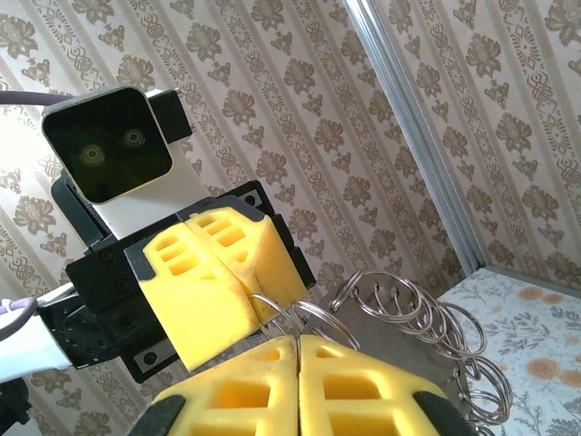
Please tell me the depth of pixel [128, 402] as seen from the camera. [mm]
The depth is 707 millimeters.
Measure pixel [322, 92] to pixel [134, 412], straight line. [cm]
They're about 76.2 centimeters apart.
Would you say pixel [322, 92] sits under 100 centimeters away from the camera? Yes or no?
yes
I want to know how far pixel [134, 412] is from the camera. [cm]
71.2 centimeters, roughly.
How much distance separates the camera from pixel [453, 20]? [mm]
Around 568 millimeters.
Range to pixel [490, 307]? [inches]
The camera is 26.5 inches from pixel [490, 307].
